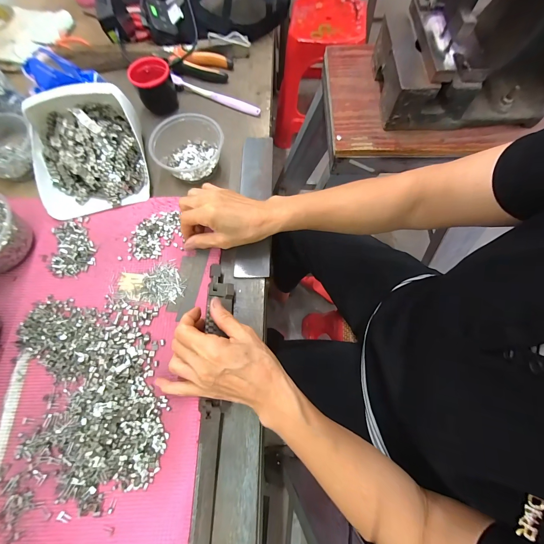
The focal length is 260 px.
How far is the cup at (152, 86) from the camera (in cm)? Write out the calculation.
Edge pixels: (143, 56), (163, 116)
Physical size parallel to the image plane ~ 10.9 cm
Size in the image = sqrt((163 - 143)**2 + (116 - 56)**2) = 63 px
Distance from the camera = focal length * physical size / size in the image = 260 * 10.9 / 63 = 45.0 cm
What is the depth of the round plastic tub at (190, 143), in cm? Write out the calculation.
Edge pixels: (147, 146), (222, 146)
Physical size parallel to the image plane ~ 11.7 cm
Size in the image = 222 - 147 = 75 px
Distance from the camera = focal length * physical size / size in the image = 260 * 11.7 / 75 = 40.6 cm
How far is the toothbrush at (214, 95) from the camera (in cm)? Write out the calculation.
Edge pixels: (170, 78), (260, 114)
Physical size parallel to the image plane ~ 17.6 cm
Size in the image = sqrt((260 - 170)**2 + (114 - 78)**2) = 97 px
Distance from the camera = focal length * physical size / size in the image = 260 * 17.6 / 97 = 47.2 cm
